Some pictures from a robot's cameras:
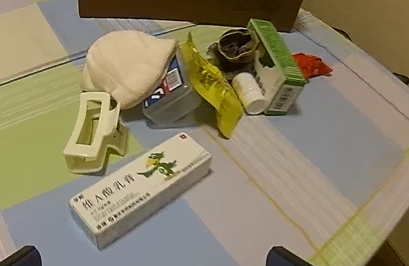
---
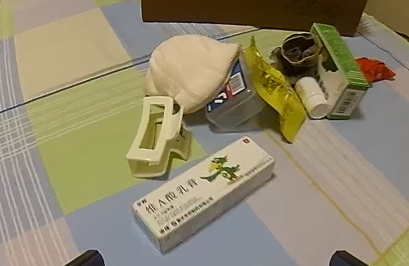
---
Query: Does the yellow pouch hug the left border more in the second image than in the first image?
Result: no
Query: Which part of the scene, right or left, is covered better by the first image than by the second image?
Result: right
